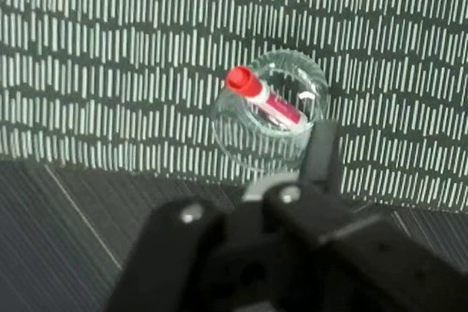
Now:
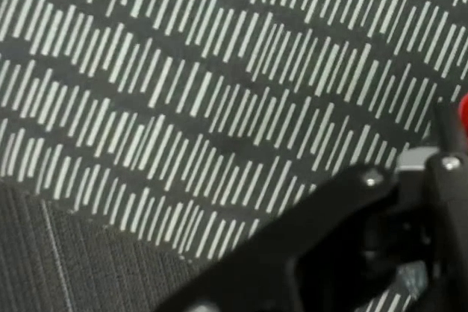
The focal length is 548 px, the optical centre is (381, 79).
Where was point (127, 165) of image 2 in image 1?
[82, 132]
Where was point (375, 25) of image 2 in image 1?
[195, 17]
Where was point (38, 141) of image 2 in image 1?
[27, 133]
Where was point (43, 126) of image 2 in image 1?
[27, 124]
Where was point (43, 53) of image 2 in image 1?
[11, 84]
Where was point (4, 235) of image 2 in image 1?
[31, 206]
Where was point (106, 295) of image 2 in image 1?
[125, 227]
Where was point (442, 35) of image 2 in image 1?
[235, 13]
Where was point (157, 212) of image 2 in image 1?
[109, 153]
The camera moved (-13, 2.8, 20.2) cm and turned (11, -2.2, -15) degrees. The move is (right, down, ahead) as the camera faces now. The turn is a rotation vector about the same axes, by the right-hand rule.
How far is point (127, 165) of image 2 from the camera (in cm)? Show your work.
Same point in image 1: (82, 132)
Lens distortion: small
With the camera's turn undone = (82, 132) rotated by (-11, 2.2, 15) degrees = (85, 160)
Shift in x = 85 - 127 = -42 px
Pixels from centre = 85 - 381 = -296 px
Depth = (focal length * move right - pixels from centre * move ahead) / shift = (548 * (-13) - (-296) * 20.2) / (-42) = (-7124 - (-5979.2)) / (-42) = -1144.8 / (-42) = 27.3 cm
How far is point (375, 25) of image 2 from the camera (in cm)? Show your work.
Same point in image 1: (195, 17)
Lens distortion: small
With the camera's turn undone = (195, 17) rotated by (-11, 2.2, 15) degrees = (228, 79)
Shift in x = 228 - 375 = -147 px
Pixels from centre = 228 - 381 = -153 px
Depth = (focal length * move right - pixels from centre * move ahead) / shift = (548 * (-13) - (-153) * 20.2) / (-147) = (-7124 - (-3090.6)) / (-147) = -4033.4 / (-147) = 27.4 cm
